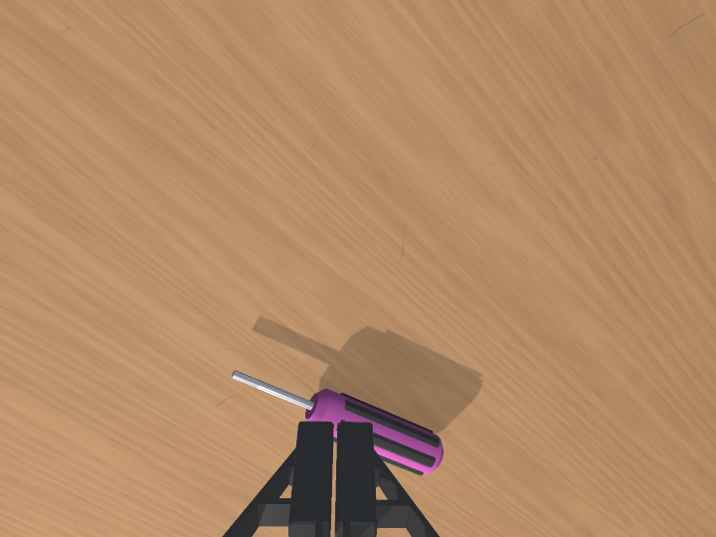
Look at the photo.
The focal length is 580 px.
Please report the distance between the lens and the surface at (107, 339). Tell me briefly. Looks like 20.9 cm.
How far back from the lens is the surface at (69, 76)? Tell me briefly. 16.1 cm, roughly.
What depth does the camera see the screwdriver at (388, 427) at? Answer in a sentence. Its depth is about 22.1 cm.
Tell me which of the surface at (159, 412) and the surface at (345, 191) sits nearer to the lens. Tell me briefly. The surface at (345, 191), by the look of it.
Which is farther out, the surface at (129, 114) or the surface at (334, 264)? Answer in a sentence. My answer is the surface at (334, 264).
Camera distance of the surface at (109, 327)? Answer in a sentence. The camera is 20.7 cm from the surface at (109, 327).
Could you tell me how far apart the surface at (109, 327) and the screwdriver at (388, 427) really are? Tell me briefly. 10.9 cm or so.
